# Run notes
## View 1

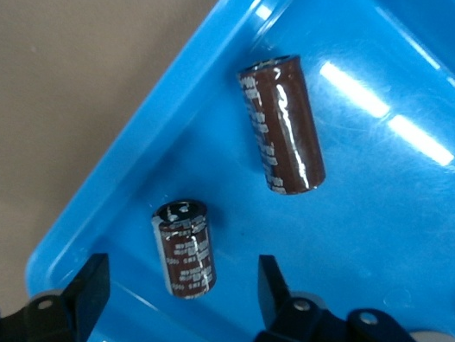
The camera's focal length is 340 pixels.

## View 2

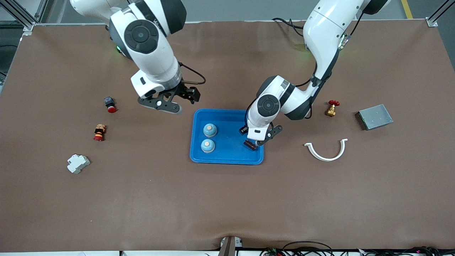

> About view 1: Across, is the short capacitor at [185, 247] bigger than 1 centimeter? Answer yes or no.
Yes
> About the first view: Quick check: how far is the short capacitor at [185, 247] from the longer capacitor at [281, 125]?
7.7 centimeters
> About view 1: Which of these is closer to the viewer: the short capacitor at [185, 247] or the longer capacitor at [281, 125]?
The longer capacitor
